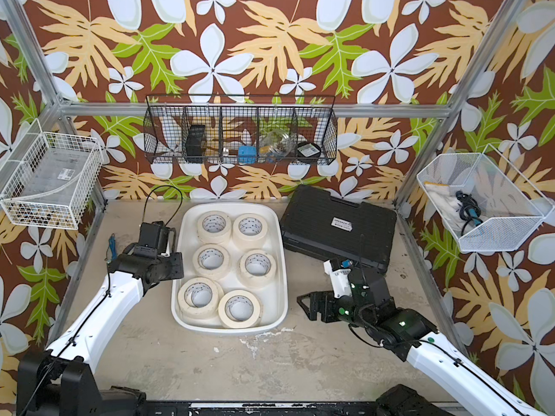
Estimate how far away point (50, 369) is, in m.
0.439
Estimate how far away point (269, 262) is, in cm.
97.2
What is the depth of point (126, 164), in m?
1.141
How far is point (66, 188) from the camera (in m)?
0.772
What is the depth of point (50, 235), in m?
0.942
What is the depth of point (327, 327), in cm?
91.5
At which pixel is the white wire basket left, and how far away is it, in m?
(45, 176), 0.792 m
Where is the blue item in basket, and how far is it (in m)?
(247, 154), 0.969 m
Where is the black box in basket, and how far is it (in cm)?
(195, 135), 101.8 cm
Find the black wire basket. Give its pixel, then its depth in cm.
(190, 135), 101.5 cm
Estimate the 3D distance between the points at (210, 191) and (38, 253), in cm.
62.8
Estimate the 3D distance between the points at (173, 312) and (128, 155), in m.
0.600
